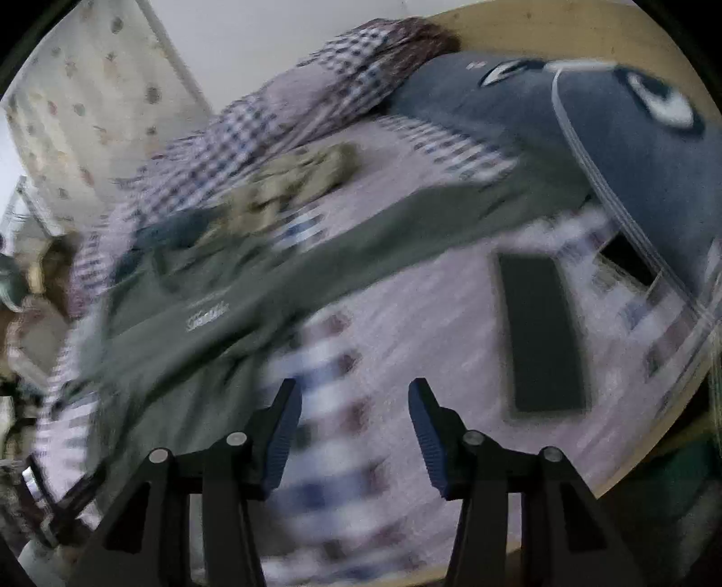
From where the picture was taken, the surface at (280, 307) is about 27 cm away.
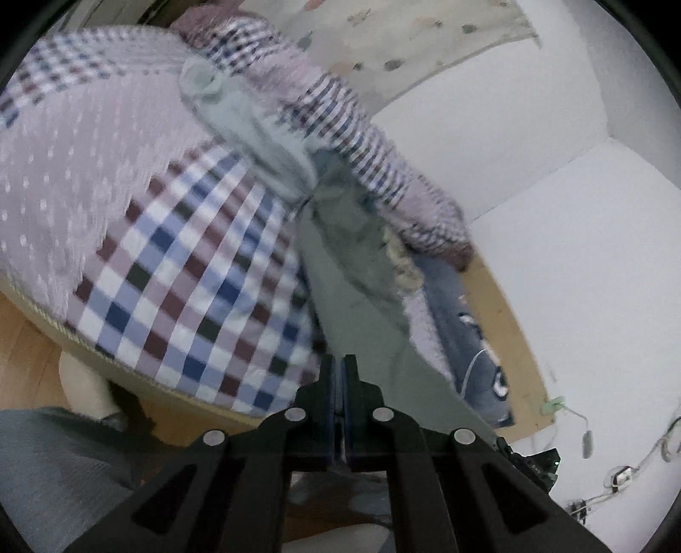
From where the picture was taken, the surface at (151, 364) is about 22 cm away.
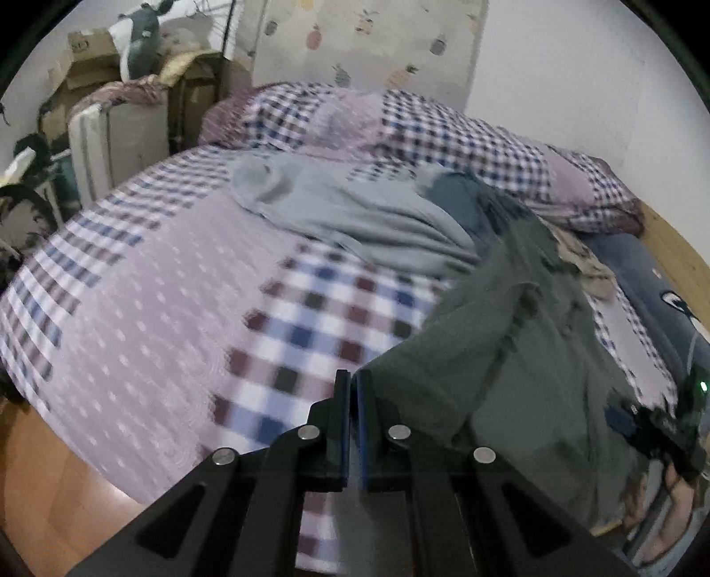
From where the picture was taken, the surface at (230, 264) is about 31 cm away.
